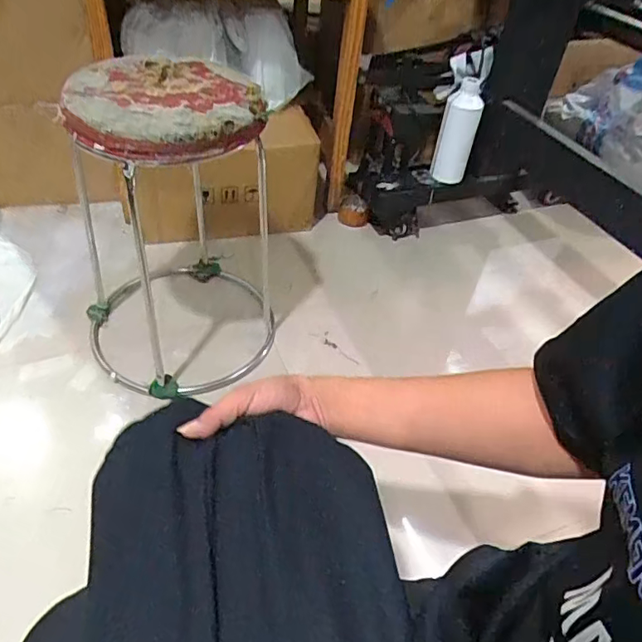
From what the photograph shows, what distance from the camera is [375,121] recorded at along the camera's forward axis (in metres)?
1.272

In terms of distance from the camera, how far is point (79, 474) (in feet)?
2.770

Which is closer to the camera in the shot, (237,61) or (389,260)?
(237,61)

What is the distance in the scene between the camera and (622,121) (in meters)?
1.431

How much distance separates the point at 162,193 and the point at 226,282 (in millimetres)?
218

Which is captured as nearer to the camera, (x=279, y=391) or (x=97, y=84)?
(x=279, y=391)

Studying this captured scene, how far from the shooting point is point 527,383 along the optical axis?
479mm

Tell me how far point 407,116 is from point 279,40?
14.28 inches

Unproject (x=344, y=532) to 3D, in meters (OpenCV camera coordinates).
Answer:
(0.020, 0.180, 0.457)

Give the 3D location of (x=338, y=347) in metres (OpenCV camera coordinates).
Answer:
(0.034, 0.052, 1.080)

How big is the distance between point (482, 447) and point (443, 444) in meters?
0.035

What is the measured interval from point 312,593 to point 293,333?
635 millimetres

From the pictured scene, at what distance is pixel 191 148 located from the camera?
0.651 meters

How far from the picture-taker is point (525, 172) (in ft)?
4.565

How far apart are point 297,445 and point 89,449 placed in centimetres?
52.4

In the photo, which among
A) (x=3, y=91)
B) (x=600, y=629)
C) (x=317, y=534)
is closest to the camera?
(x=600, y=629)

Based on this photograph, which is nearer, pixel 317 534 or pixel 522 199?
pixel 317 534

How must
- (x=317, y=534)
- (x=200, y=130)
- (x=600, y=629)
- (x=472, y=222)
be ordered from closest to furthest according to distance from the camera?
1. (x=600, y=629)
2. (x=317, y=534)
3. (x=200, y=130)
4. (x=472, y=222)

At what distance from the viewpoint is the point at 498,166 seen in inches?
56.47

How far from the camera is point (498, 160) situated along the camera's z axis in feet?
4.625

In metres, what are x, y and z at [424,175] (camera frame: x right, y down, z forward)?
(0.247, -0.349, 1.290)

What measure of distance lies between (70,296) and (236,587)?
0.788m

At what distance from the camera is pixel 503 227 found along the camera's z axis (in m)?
1.476
